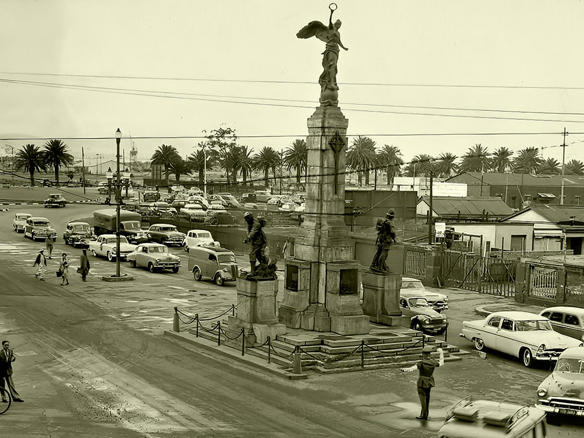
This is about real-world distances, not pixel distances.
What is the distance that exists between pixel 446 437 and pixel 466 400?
1.46 meters

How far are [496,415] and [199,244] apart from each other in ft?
120

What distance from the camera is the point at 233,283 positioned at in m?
35.9

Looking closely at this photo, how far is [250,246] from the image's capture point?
2133 cm

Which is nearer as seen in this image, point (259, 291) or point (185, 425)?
point (185, 425)

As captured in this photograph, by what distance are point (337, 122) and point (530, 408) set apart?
39.8 ft

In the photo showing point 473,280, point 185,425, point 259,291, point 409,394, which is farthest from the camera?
point 473,280

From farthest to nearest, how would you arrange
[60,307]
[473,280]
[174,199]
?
1. [174,199]
2. [473,280]
3. [60,307]

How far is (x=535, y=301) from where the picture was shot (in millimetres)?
31184

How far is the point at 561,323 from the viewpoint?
22.1m

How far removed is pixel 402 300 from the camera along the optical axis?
1035 inches

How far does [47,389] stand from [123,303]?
1218cm

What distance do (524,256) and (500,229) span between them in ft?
15.5

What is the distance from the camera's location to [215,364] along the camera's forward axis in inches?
767

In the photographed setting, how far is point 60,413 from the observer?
14.9 meters

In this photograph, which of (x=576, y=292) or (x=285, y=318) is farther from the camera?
(x=576, y=292)

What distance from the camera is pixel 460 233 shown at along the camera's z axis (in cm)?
4412

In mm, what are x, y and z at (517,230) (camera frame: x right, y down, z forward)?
(15247, 809, 46888)

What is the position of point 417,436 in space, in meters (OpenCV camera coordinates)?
(2.53, 4.38, 13.99)

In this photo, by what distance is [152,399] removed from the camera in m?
16.1

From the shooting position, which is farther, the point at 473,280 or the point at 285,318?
the point at 473,280

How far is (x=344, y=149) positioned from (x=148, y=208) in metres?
54.0

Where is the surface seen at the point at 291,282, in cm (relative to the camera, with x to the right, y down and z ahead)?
(-2, 206, 2230)
